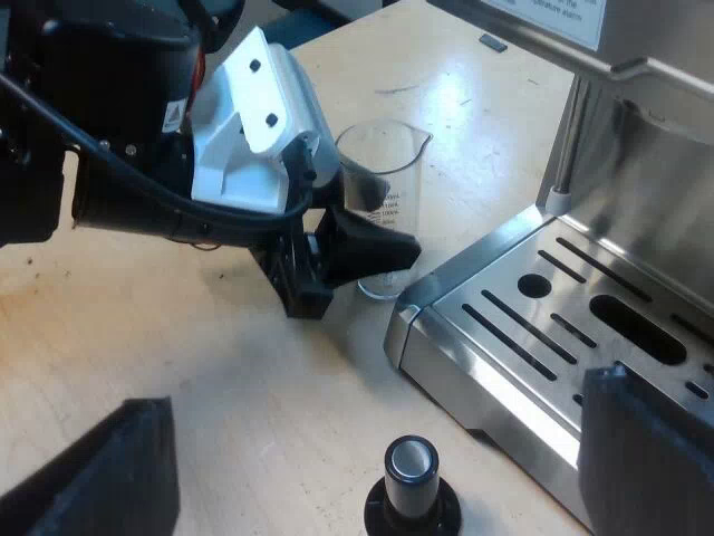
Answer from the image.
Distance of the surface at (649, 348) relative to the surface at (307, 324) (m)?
That's roughly 0.211 m.
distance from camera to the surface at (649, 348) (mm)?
360 mm or so.
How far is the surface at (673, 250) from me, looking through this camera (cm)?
Around 37.3 cm.
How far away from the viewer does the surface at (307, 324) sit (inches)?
Approximately 17.9 in.
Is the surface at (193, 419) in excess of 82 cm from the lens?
No
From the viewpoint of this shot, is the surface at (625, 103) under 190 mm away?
No
